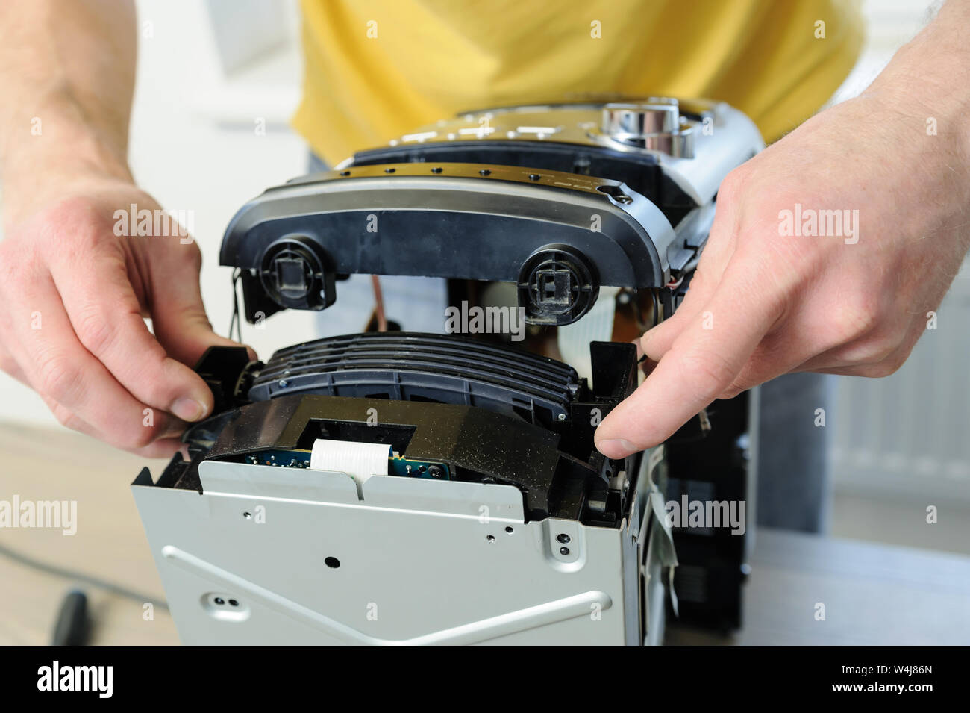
> Estimate the physical length of the silver metal panel from the picture.
Roughly 193 mm.
> What's the range from the camera to the silver metal panel?
Roughly 548 mm.
> Need depth of the disassembled electronic device from the camera.
Roughly 536 mm.
